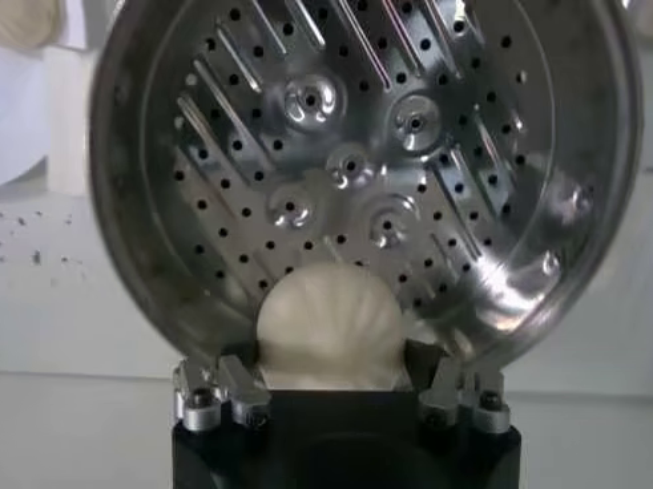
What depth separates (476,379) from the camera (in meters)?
0.17

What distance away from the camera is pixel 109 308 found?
1.583ft

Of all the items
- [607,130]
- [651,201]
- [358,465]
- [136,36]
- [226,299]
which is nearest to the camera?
[358,465]

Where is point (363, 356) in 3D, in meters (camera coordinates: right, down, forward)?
(0.019, 0.058, 0.229)

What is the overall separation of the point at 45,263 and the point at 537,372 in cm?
60.3

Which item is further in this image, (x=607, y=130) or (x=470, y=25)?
(x=470, y=25)

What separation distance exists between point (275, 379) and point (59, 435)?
1.088 feet

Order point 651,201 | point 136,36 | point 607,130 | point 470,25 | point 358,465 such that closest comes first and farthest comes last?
point 358,465 < point 136,36 < point 607,130 < point 470,25 < point 651,201

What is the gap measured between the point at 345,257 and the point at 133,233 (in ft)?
0.48

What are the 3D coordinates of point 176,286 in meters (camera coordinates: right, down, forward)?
(-0.103, 0.029, 0.296)

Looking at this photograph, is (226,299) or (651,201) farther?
(651,201)

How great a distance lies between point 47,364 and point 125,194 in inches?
14.06

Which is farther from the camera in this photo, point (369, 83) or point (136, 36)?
point (369, 83)

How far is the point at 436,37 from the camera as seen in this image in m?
0.28

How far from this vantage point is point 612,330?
0.56 m

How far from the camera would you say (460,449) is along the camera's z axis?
13.6 cm

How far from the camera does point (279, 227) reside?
1.043 ft

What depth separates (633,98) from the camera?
23.5 cm

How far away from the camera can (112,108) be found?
226mm

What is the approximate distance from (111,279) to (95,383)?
13.1 centimetres

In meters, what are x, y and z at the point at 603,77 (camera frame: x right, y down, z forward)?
(0.149, -0.090, 0.243)

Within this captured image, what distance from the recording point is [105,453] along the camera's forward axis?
1.348 feet

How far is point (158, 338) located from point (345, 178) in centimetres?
32.1
